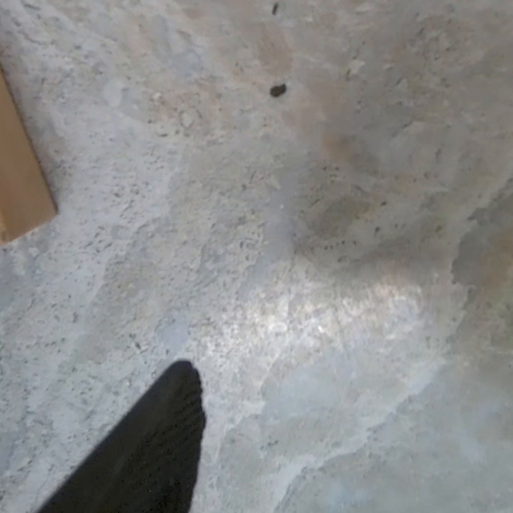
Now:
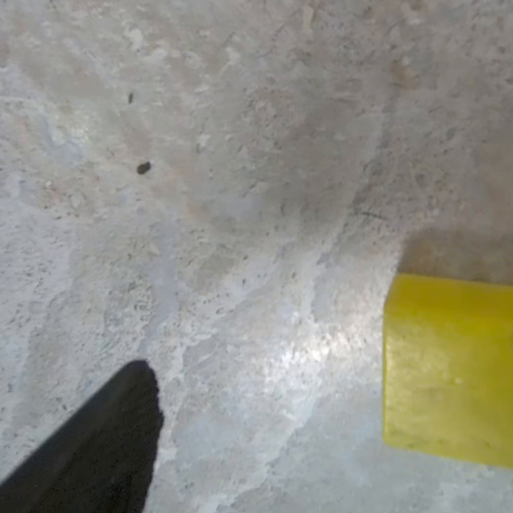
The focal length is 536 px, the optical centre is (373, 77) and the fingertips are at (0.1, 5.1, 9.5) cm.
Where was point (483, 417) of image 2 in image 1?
out of view
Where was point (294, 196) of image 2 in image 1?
[455, 142]
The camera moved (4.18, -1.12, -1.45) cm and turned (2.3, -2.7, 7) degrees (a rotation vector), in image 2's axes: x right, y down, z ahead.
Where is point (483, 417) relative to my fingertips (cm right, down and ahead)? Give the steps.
Match in image 1: out of view, so can't triangulate
Depth by eye ≈ 10.4 cm
Right of the camera ≈ 2.1 cm
Down from the camera ≈ 6.1 cm
Offset = (right, down, depth) - fingertips = (2.1, 6.1, 10.4) - (0.1, 5.1, 9.5) = (2.0, 1.0, 0.9) cm
If I closed now, would that point be between the fingertips? maybe
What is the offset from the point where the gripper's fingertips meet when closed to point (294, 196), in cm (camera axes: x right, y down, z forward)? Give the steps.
Match in image 1: (455, 142)
Lens distortion: small
Without the rotation = (455, 142) rotated by (-2.3, 2.7, -7) degrees = (490, 152)
Shift in x = 490 - 294 = 196 px
Pixels from centre = 490 - 373 = 117 px
Depth = (focal length · move right - pixels from centre · move ahead) / shift = (536 · 4.18 - 117 · (-1.45)) / 196 = (2240.48 - (-169.65)) / 196 = 2410.13 / 196 = 12.3 cm
Right of the camera ≈ -1.8 cm
Down from the camera ≈ 2.5 cm
Offset = (right, down, depth) - fingertips = (-1.8, 2.5, 12.3) - (0.1, 5.1, 9.5) = (-1.9, -2.6, 2.8) cm
If I closed now, would that point be between the fingertips? no
